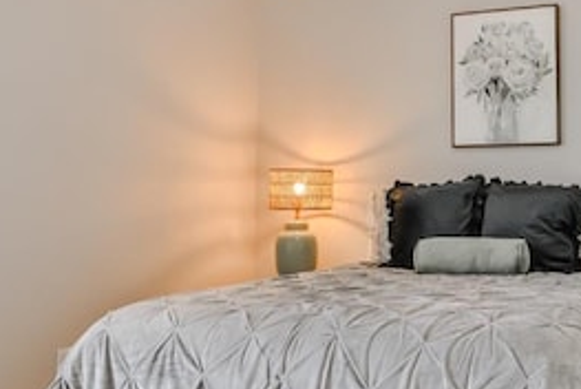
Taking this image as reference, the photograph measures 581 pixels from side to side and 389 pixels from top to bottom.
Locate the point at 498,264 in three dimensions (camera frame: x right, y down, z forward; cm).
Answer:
(91, 31, 289)

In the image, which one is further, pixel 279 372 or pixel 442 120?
pixel 442 120

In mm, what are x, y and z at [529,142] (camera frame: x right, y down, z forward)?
(1346, -292, 3646)

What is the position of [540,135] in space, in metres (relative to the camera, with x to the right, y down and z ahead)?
(1.40, -0.33, 3.61)

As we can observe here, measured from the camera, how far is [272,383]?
6.34ft

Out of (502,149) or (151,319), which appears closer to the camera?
(151,319)

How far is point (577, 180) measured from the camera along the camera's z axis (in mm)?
3502

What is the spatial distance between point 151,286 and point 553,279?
2231mm

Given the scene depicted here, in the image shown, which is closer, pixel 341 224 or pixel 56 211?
pixel 56 211

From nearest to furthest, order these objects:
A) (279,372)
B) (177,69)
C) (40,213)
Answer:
(279,372) → (40,213) → (177,69)

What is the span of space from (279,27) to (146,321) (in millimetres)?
2847

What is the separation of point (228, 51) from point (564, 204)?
2.41 metres

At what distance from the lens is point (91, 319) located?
370 cm

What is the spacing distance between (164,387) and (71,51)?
6.63ft

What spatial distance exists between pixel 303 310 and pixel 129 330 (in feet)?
1.79

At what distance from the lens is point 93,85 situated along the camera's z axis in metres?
3.68

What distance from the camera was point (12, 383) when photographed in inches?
133

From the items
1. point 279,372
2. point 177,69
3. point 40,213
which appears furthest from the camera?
point 177,69

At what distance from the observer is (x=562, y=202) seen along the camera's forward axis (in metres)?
3.06

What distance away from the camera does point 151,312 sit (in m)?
2.29

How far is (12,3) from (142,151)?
0.97m

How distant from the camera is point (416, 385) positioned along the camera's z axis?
1.71m

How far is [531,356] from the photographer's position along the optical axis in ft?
5.24
